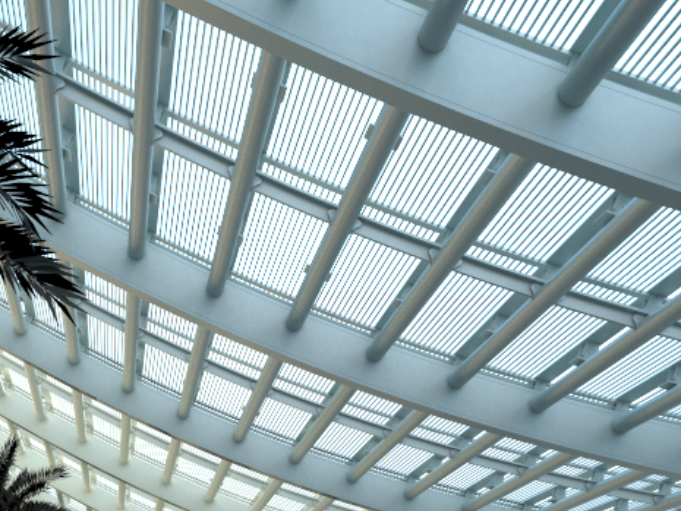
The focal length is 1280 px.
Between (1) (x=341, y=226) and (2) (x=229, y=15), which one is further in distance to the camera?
(1) (x=341, y=226)

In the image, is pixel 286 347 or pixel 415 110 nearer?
pixel 415 110

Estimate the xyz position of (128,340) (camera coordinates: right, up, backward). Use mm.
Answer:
(-2843, -1081, -17408)

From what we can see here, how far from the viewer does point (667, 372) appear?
45.3 ft

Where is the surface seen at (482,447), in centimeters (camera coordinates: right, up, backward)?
(182, -239, -1648)

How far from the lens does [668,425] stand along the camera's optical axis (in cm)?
1486

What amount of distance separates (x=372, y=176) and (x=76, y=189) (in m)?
5.04

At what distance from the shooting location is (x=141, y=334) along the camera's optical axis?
17379mm

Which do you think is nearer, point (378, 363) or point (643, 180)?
point (643, 180)

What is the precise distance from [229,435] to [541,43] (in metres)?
12.1

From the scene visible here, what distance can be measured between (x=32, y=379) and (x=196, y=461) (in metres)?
3.30

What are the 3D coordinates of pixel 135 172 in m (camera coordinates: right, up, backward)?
(-1.90, 0.76, -12.32)

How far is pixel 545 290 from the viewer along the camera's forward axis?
11.6 metres

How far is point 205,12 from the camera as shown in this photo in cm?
881

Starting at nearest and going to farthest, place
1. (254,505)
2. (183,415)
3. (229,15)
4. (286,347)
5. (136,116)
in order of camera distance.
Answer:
(229,15) → (136,116) → (286,347) → (183,415) → (254,505)

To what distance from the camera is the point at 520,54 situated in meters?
8.94

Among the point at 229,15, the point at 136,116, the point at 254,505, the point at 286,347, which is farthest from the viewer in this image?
the point at 254,505

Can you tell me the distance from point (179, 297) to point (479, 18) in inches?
245

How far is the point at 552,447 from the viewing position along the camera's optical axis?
578 inches

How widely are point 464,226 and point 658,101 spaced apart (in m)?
2.26

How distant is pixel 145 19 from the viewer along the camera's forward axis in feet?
32.3

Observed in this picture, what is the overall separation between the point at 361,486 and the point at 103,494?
13.0 meters

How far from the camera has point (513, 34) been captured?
9.06 meters
